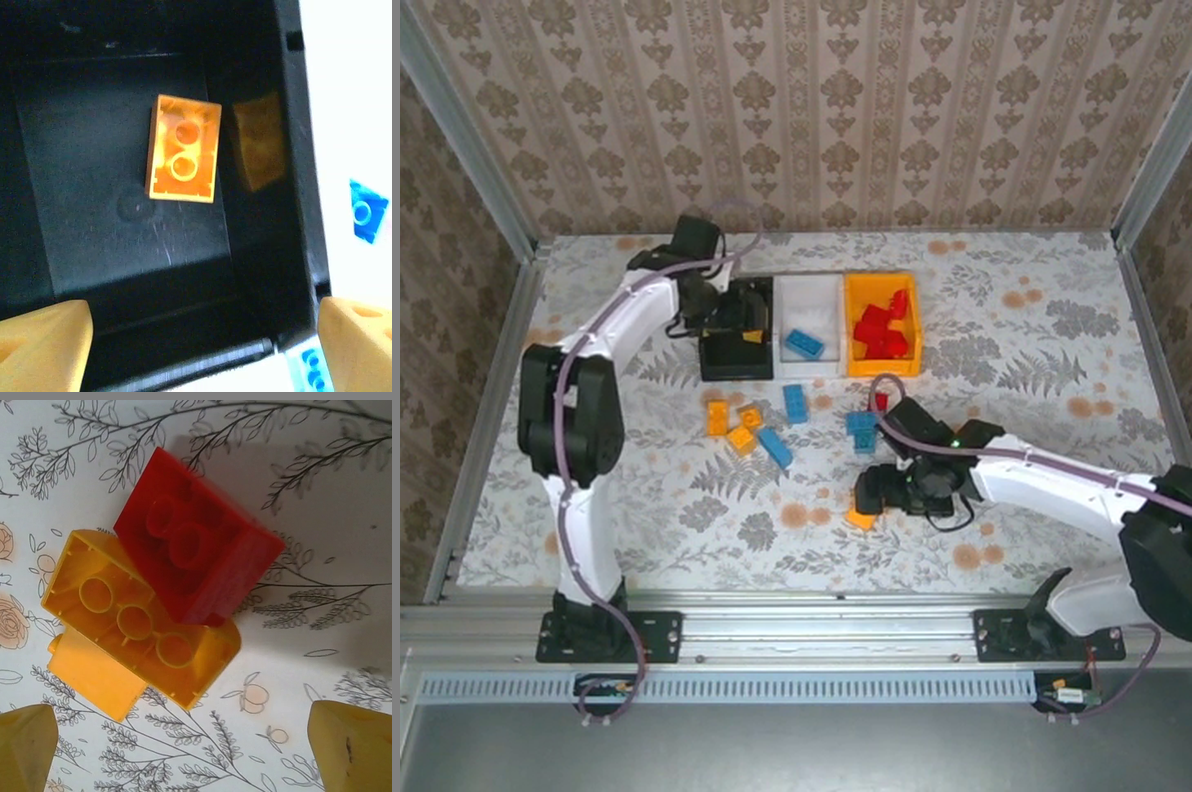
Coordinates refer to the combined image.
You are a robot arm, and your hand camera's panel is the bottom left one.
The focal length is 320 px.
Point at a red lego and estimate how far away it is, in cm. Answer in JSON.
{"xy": [197, 547], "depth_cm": 8.8}
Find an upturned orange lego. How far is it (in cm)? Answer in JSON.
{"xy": [131, 633], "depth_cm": 10.8}
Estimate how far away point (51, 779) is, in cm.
17.7
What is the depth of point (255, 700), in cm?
12.5
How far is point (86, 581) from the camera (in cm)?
10.6
